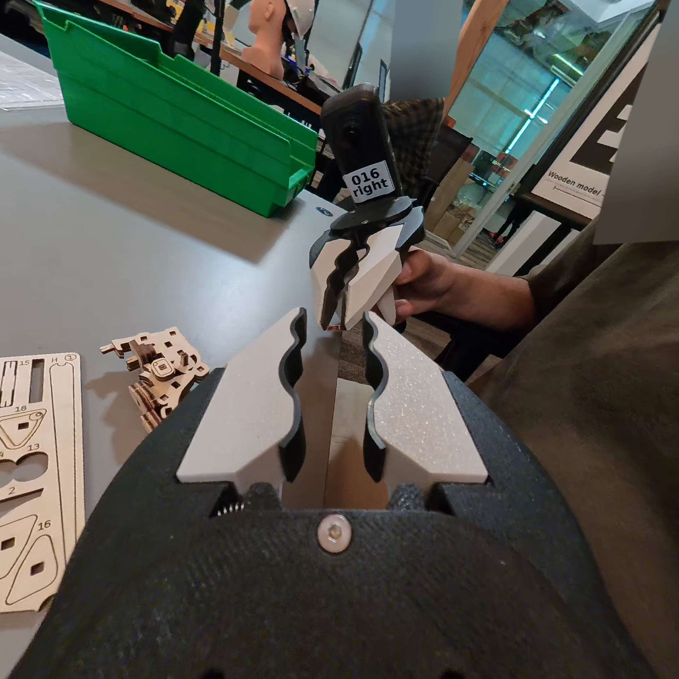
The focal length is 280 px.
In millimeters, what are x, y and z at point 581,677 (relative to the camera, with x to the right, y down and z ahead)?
(31, 43, 37)

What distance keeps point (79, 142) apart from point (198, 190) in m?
0.13

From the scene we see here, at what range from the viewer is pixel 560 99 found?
4.19 m

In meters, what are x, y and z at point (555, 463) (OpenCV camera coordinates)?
(0.142, 0.082, 0.188)

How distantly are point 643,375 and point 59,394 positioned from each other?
32.8cm

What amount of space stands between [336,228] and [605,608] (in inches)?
9.59

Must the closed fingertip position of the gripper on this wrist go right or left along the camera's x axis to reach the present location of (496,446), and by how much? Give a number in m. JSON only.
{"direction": "right", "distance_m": 0.039}

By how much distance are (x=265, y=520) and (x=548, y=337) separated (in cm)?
28.7

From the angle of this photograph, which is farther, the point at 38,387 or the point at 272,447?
the point at 38,387

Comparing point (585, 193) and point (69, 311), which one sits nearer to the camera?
point (69, 311)

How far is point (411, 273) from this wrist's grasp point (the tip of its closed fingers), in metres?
0.10

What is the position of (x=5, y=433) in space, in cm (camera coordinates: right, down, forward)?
(-14.7, 4.1, 12.5)

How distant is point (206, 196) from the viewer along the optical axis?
378 mm

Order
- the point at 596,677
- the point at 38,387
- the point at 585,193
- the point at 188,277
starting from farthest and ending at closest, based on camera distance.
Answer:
the point at 585,193, the point at 188,277, the point at 38,387, the point at 596,677

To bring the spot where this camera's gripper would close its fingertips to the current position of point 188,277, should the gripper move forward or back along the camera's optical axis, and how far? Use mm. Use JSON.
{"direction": "forward", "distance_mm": 98}

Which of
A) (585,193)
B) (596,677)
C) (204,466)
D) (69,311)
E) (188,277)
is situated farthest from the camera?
(585,193)

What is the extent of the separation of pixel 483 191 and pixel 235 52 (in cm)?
433.8

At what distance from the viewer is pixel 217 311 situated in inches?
9.34

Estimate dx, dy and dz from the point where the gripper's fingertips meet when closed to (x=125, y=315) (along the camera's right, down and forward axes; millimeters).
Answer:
(-147, -2, 44)

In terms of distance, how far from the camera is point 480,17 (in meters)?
1.92

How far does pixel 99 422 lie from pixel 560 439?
27.9 cm

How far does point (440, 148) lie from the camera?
205.5 cm

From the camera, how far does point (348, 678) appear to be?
1.43 inches

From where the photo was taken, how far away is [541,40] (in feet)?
12.61

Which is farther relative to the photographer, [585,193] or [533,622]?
[585,193]

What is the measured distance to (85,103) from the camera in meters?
0.34

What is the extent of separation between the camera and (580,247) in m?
0.31
